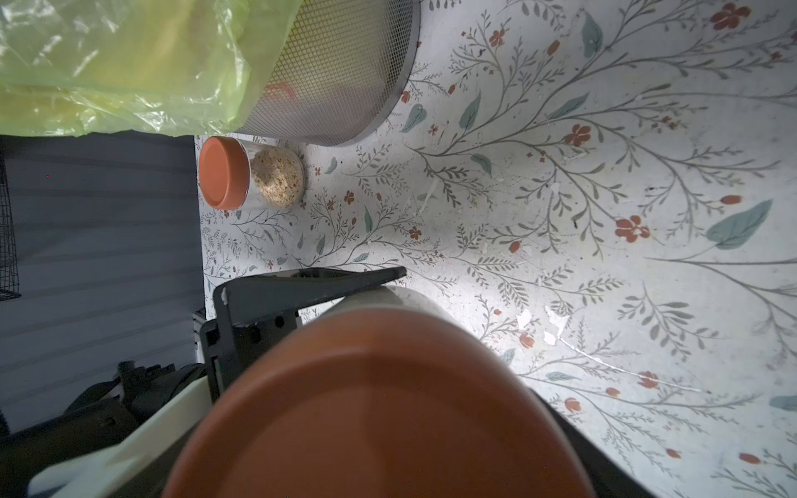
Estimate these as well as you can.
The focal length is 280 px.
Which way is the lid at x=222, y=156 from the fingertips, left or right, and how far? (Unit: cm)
19.1 cm to the left
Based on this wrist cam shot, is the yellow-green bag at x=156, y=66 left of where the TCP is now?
yes
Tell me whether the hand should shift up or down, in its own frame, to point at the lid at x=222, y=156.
up
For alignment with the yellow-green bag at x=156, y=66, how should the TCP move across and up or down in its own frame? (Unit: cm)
10.7 cm to the left and 9.9 cm up
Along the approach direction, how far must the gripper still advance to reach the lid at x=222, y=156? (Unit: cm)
26.6 cm
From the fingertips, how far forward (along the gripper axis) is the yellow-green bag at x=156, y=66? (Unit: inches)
3.4 in
